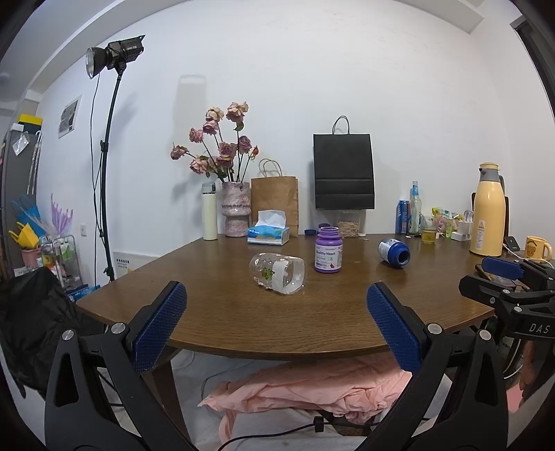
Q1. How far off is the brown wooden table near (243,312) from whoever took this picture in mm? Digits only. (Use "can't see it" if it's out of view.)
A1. 301

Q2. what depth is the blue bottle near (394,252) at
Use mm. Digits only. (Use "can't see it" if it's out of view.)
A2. 457

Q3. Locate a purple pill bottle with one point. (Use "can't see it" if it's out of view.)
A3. (328,250)

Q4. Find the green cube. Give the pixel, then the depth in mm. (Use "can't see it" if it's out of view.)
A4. can't see it

